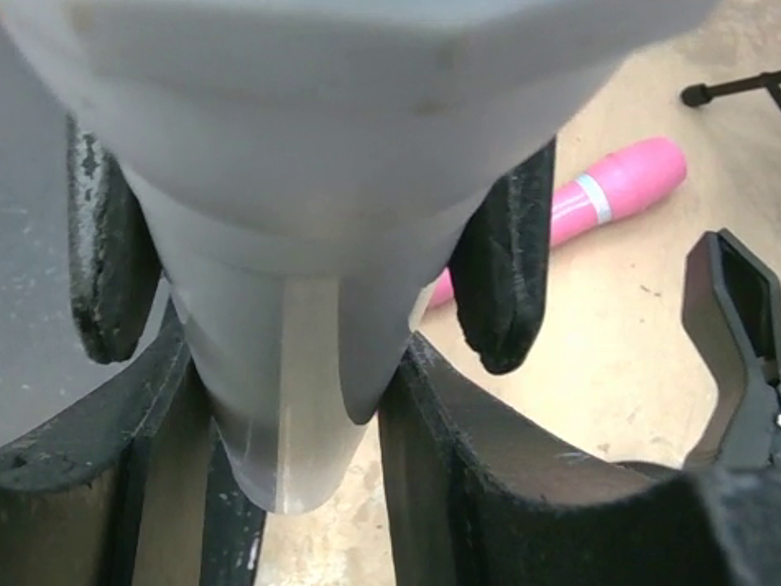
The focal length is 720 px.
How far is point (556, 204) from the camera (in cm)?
49.2
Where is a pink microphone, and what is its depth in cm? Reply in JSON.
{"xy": [637, 175], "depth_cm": 47.9}
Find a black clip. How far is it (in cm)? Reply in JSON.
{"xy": [776, 428], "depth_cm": 17.3}
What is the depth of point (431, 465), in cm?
7.9
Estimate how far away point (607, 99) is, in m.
0.565
